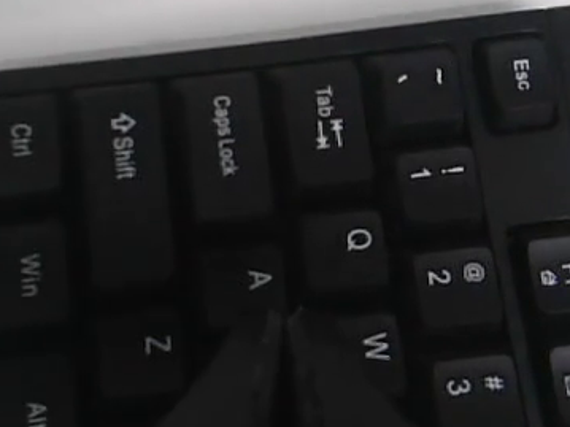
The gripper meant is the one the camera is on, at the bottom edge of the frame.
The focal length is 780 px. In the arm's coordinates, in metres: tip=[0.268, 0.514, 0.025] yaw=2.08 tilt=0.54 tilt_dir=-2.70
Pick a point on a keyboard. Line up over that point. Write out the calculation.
Keyboard: pixel (424, 181)
Going straight down, the gripper lands at: (270, 391)
Gap right in the picture ≈ 0.026 m
Gap up in the picture ≈ 0.039 m
Picture right, in the arm's axes = (cos(yaw), sin(yaw)) = (cos(2.08), sin(2.08)) = (-0.487, 0.873)
Picture up, in the arm's axes = (-sin(yaw), cos(yaw)) = (-0.873, -0.487)
Move = gap right × picture right + gap up × picture up = 0.026 × (-0.487, 0.873) + 0.039 × (-0.873, -0.487) = (-0.047, 0.004) m
Goal = tip + move = (0.268, 0.514) + (-0.047, 0.004) = (0.221, 0.518) m
Length of the move = √((-0.047)² + 0.004²) = 0.047 m
Lined up before moving (within 0.02 m)? 0.047 ≥ 0.02, so no
